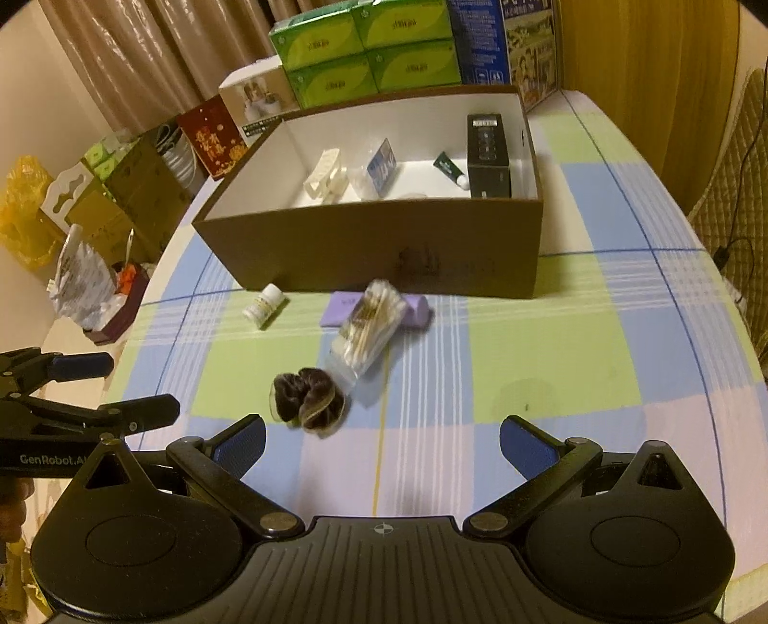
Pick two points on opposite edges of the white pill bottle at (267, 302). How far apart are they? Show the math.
True size ≈ 4.7 cm
Edge pixels: (251, 321), (280, 290)
Size in pixels = √((280 − 251)² + (321 − 290)²) = 42 px
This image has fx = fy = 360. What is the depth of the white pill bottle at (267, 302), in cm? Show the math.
Distance = focal length × true size / size in pixels = 360 × 4.7 / 42 = 40.3 cm
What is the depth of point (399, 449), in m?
0.278
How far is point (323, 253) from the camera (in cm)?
33.2
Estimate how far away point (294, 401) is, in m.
0.292
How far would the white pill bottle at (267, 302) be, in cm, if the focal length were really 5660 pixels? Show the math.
Distance = focal length × true size / size in pixels = 5660 × 4.7 / 42 = 633.4 cm
